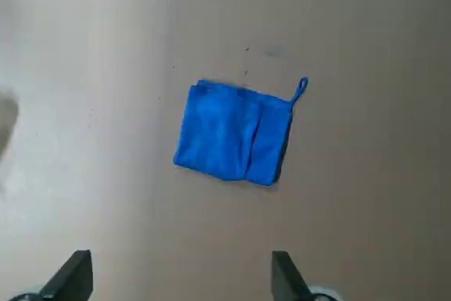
sideways and up-down end effector shift to the cloth at pixel (235, 126) = Right 6 cm, then up 5 cm
distance from camera to the cloth at pixel (235, 126) = 49 cm
